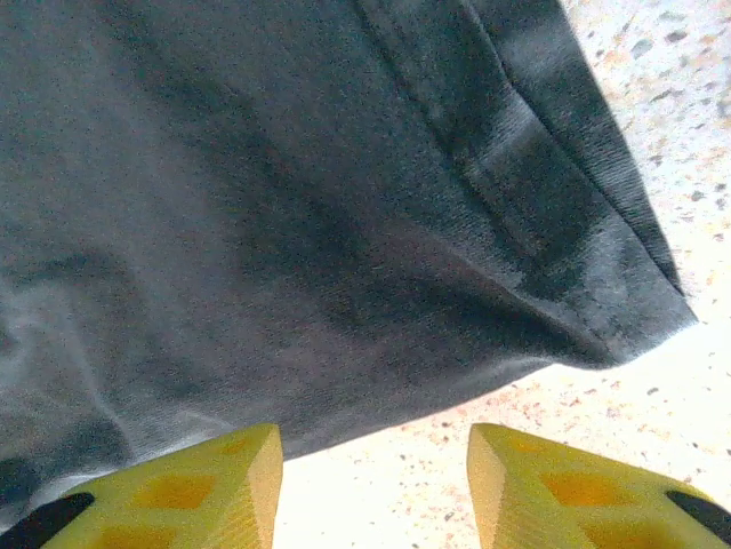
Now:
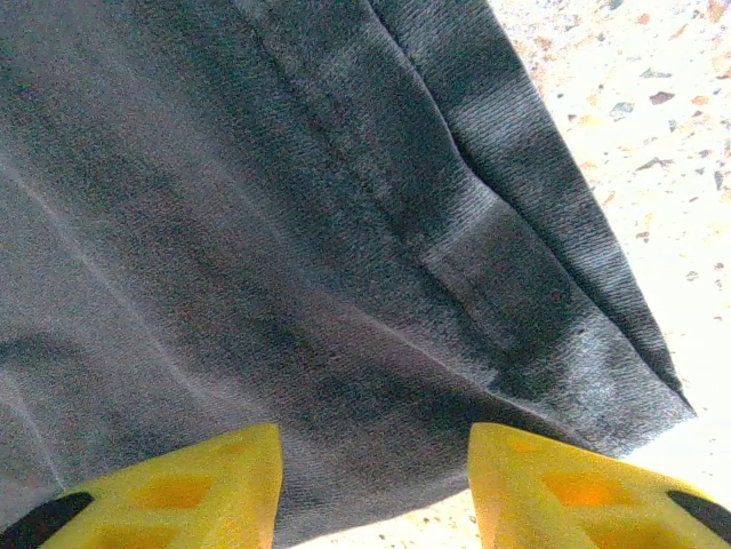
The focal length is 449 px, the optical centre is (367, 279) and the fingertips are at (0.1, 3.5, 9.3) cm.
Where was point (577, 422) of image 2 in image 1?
[592, 321]
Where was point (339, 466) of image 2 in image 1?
[379, 360]
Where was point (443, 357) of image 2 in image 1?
[478, 257]
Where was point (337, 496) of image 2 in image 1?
[373, 392]
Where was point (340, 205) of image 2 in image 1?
[399, 124]
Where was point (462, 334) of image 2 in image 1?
[495, 239]
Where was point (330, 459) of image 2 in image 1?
[371, 354]
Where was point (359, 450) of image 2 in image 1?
[398, 345]
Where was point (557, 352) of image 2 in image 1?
[578, 251]
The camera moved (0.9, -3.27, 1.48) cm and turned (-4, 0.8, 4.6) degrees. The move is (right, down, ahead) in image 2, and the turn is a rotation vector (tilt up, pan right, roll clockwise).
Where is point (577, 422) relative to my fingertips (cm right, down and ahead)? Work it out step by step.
Match in image 1: (592, 321)
Lens distortion: small
Corrected for the turn = (592, 321) rotated by (4, -0.8, -4.6) degrees = (585, 272)
Disparity in y = 272 - 422 = -150 px
Pixels from centre = 272 - 279 = -7 px
Depth = (focal length * move down - pixels from centre * move ahead) / disparity = (449 * (-3.27) - (-7) * 1.48) / (-150) = (-1468.23 - (-10.36)) / (-150) = -1457.87 / (-150) = 9.7 cm
Right of the camera = (x - centre x) * depth / focal length = (577 - 367) * 9.7 / 449 = 4.5 cm
Down from the camera = (y - centre y) * depth / focal length = (422 - 279) * 9.7 / 449 = 3.1 cm
From the fingertips = (right, down, depth) - fingertips = (4.5, 3.1, 9.7) - (0.1, 3.5, 9.3) = (4.4, -0.4, 0.4) cm
Between the fingers? maybe
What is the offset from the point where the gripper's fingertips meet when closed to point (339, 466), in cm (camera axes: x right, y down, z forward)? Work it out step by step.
Match in image 1: (379, 360)
Lens distortion: small
Corrected for the turn = (379, 360) rotated by (4, -0.8, -4.6) degrees = (378, 327)
Disparity in y = 327 - 466 = -139 px
Pixels from centre = 327 - 279 = 48 px
Depth = (focal length * move down - pixels from centre * move ahead) / disparity = (449 * (-3.27) - 48 * 1.48) / (-139) = (-1468.23 - 71.04) / (-139) = -1539.27 / (-139) = 11.1 cm
Right of the camera = (x - centre x) * depth / focal length = (339 - 367) * 11.1 / 449 = -0.7 cm
Down from the camera = (y - centre y) * depth / focal length = (466 - 279) * 11.1 / 449 = 4.6 cm
From the fingertips = (right, down, depth) - fingertips = (-0.7, 4.6, 11.1) - (0.1, 3.5, 9.3) = (-0.8, 1.1, 1.8) cm
Between the fingers? no
